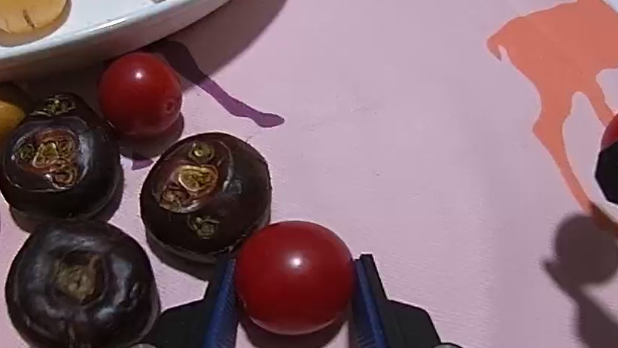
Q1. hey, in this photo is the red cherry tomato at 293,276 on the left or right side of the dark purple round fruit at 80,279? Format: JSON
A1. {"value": "right"}

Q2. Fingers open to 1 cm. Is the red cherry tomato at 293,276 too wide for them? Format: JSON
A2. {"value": true}

